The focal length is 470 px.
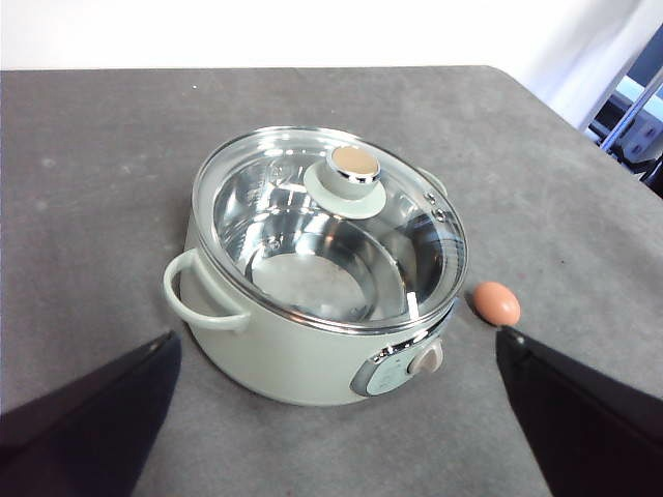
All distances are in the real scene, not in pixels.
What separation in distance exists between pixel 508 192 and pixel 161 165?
51.9 centimetres

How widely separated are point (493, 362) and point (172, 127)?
1.663 feet

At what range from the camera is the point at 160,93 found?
0.690m

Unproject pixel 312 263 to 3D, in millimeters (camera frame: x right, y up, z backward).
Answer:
(-30, -16, -515)

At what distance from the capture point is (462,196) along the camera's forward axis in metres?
0.715

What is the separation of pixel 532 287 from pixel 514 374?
537 mm

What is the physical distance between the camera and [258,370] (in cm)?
36.9

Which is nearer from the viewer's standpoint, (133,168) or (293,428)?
(293,428)

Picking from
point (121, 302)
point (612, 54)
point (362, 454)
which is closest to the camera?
point (362, 454)

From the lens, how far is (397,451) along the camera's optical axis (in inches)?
16.55

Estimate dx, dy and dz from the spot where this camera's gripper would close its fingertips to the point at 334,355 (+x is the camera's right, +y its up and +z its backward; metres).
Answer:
(-0.004, -0.051, -0.209)

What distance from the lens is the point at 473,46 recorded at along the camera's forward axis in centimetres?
105.4

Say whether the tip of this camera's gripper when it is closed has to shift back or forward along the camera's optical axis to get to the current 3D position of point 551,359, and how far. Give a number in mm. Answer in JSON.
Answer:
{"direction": "back", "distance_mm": 25}

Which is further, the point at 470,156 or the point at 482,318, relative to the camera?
the point at 470,156

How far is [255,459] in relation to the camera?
0.386 m

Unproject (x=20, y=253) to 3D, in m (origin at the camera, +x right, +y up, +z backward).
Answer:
(-0.307, -0.004, -0.455)

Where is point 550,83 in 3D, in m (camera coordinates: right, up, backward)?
(0.586, 0.461, -1.313)

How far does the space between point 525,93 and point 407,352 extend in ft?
2.899

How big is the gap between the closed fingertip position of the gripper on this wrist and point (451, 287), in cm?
27.8

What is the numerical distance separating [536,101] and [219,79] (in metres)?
0.680

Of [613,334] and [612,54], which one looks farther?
[612,54]

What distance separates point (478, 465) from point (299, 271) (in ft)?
0.822

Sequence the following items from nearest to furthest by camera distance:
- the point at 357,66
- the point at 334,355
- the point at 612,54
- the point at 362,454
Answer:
1. the point at 334,355
2. the point at 362,454
3. the point at 357,66
4. the point at 612,54

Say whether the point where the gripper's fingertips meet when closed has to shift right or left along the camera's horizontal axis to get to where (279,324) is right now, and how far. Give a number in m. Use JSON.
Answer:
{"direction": "left", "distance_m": 0.042}

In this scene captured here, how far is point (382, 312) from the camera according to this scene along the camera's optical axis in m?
0.470

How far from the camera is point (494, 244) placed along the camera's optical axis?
654 millimetres

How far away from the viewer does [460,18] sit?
969 millimetres
